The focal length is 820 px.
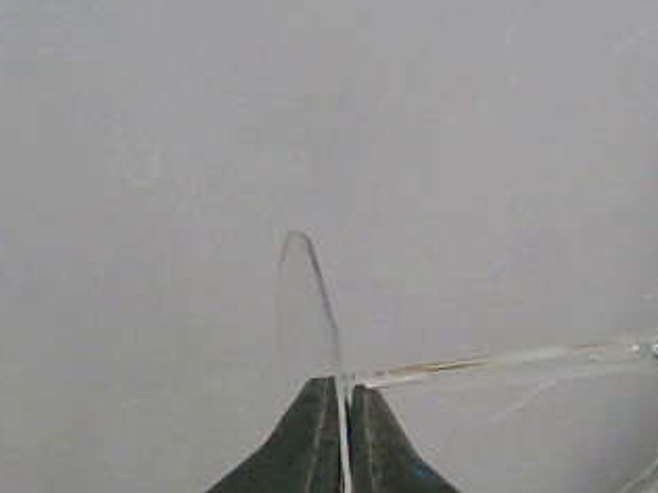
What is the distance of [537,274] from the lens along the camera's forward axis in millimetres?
463

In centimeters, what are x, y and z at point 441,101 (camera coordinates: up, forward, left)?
(6.5, 37.5, -5.1)

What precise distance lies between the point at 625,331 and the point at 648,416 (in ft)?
0.34

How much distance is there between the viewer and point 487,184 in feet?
1.36

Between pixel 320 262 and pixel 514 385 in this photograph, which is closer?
pixel 320 262

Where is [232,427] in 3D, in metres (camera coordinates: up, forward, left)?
(-0.090, 0.405, 0.048)

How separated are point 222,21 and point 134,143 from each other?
2.16 inches

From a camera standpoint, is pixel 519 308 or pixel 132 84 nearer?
pixel 132 84

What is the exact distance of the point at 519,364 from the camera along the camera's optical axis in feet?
1.61

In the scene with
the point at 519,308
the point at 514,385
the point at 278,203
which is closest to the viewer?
the point at 278,203

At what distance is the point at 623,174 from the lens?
45.8 cm

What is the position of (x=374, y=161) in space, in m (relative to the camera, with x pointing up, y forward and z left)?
(0.038, 0.373, -0.021)

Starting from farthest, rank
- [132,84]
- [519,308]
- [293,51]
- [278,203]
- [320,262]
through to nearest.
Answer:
[519,308], [320,262], [278,203], [293,51], [132,84]

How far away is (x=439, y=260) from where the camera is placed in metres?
0.42

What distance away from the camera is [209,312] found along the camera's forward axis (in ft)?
1.19

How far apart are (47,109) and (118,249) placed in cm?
6.3

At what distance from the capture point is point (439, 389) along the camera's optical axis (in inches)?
18.47

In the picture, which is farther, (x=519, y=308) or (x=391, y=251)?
(x=519, y=308)

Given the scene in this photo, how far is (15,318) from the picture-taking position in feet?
1.04

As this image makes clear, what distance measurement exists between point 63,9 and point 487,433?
35.8cm

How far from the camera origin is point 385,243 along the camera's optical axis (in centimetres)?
39.9

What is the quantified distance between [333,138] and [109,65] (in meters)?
0.10

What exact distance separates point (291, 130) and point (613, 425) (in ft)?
1.20
